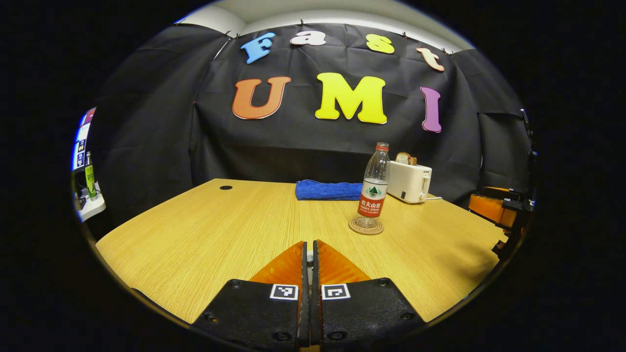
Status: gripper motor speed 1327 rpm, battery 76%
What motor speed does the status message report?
1327 rpm
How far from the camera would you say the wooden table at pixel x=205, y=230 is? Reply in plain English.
The scene depth at the wooden table at pixel x=205, y=230 is 9.5 in.
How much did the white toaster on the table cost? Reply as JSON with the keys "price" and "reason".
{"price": null, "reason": "The photo doesn't show what it cost."}
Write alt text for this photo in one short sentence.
A gripper faces a wooden table with a bottle, a blue cloth and a toaster, in front of a black backdrop with colorful letters.
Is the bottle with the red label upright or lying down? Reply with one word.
Upright
